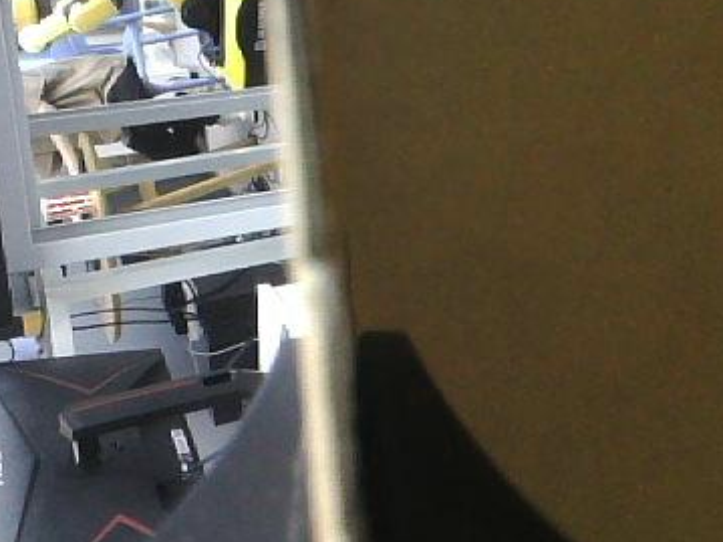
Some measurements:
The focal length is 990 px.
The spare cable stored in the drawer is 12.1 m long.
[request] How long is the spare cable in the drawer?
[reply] The spare cable in the drawer is 12.1 m long.
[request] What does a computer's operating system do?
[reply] It manages the computer's hardware and lets other programs run on it.
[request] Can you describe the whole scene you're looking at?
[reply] A plain surface seen very close up takes up much of the view, with a pale edge running down beside it. Past that edge is a cluttered, brightly lit area with grey metal bars, cables and dark equipment with red lines. Some yellow and blue items are visible near the top.
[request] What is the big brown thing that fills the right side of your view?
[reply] A flat brown panel or board
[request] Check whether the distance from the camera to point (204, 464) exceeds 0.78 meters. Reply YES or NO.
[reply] YES
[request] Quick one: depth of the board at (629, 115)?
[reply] 0.16 meters
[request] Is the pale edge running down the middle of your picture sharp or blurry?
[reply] It looks blurry and out of focus.
